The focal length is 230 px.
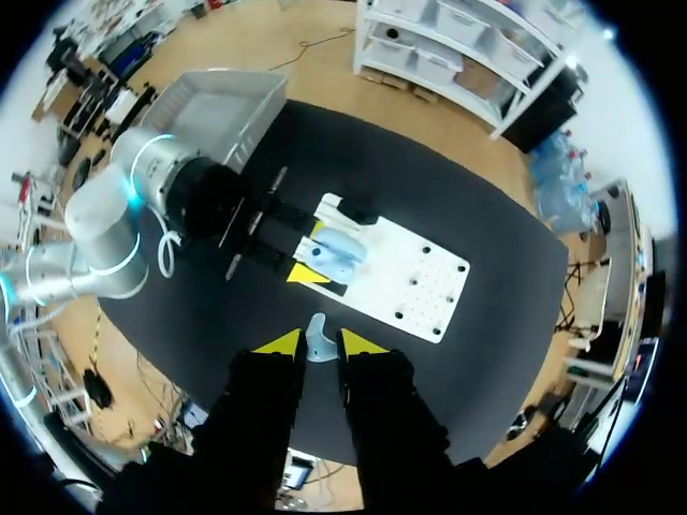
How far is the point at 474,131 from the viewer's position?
48.69 inches

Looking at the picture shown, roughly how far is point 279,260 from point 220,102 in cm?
49.4

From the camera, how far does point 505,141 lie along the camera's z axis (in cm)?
122.9

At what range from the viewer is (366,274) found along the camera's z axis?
36.3 centimetres

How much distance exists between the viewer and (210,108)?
16.92 inches

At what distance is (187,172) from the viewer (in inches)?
5.80

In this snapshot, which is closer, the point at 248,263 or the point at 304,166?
the point at 248,263

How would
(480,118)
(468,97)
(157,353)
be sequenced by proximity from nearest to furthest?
(157,353) < (468,97) < (480,118)

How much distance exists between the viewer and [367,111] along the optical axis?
1267 mm

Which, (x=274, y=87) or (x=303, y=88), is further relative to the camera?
(x=303, y=88)

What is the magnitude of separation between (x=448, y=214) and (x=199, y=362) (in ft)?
1.821

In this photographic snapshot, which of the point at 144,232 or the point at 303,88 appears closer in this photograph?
the point at 144,232

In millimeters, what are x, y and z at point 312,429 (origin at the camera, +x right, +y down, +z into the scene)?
(-32, 341, 331)

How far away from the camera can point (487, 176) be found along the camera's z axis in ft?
3.900

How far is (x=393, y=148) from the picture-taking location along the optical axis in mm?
403

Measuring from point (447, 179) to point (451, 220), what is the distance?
0.085m

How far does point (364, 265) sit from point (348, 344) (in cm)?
27.6

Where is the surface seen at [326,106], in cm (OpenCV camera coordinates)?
(-1.8, -94.4, 127.8)

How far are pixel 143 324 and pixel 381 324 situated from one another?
1.630 ft

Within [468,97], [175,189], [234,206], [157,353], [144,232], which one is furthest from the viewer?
[468,97]

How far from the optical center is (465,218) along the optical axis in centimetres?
38.2

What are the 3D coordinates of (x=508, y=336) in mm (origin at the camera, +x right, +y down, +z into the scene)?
(383, 185, 348)

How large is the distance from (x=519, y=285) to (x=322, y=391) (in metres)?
0.457
